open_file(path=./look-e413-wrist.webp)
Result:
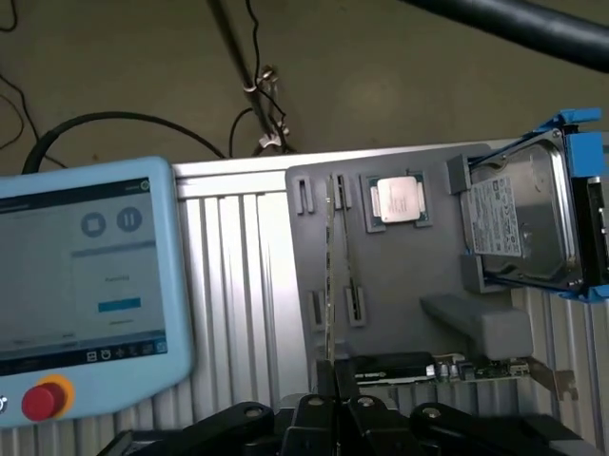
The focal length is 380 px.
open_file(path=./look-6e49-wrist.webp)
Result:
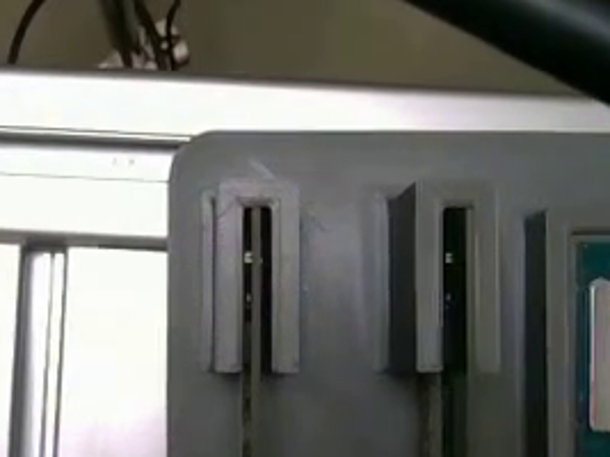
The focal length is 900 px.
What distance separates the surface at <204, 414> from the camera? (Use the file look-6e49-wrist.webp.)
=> Estimated at 7.1 in.
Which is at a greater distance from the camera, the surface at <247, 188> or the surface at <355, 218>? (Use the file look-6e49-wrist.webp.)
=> The surface at <355, 218> is more distant.
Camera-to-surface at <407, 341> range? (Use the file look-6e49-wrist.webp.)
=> Depth: 6.7 in.
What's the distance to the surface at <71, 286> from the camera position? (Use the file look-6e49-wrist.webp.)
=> The camera is 7.4 in from the surface at <71, 286>.
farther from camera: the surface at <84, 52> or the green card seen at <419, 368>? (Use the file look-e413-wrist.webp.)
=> The surface at <84, 52> is more distant.
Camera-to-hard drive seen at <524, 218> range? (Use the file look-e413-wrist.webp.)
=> I'd say 10.3 in.
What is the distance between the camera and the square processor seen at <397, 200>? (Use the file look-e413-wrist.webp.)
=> I'd estimate 14.1 in.
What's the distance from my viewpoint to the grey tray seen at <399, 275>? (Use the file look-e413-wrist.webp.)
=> The depth is 14.5 in.
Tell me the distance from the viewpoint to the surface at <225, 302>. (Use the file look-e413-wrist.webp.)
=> About 14.8 in from the camera.
